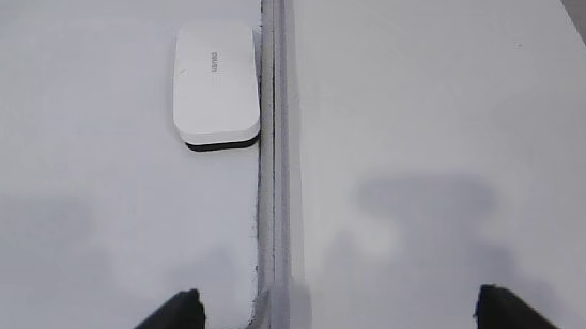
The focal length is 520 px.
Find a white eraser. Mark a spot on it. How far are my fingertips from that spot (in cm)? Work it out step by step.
Where the fingertips would meet: at (339, 321), depth ≈ 12.1 cm
White eraser: at (215, 69), depth ≈ 42.0 cm
Forward = object depth - fingertip depth = 42.0 - 12.1 = 29.9 cm
Right of the fingertips ≈ -10.2 cm
Down from the fingertips ≈ -13.8 cm
Straight-line distance = √(forward² + right² + down²) = √(29.9² + (-10.2)² + (-13.8)²) = 34.5 cm
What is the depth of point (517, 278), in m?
0.353
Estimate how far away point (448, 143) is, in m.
0.427
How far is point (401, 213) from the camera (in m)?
0.382
